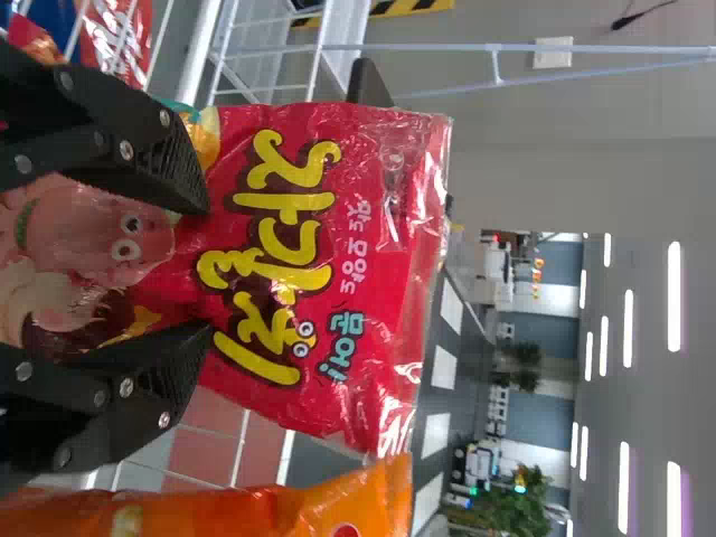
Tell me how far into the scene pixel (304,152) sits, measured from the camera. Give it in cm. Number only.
18.1
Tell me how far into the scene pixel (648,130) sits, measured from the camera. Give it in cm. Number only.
131.3
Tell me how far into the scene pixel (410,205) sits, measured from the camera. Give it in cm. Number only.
17.7
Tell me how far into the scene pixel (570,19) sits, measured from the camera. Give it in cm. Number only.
149.4
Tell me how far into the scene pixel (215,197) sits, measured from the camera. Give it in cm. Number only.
17.9
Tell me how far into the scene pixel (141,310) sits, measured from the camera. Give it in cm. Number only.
17.4
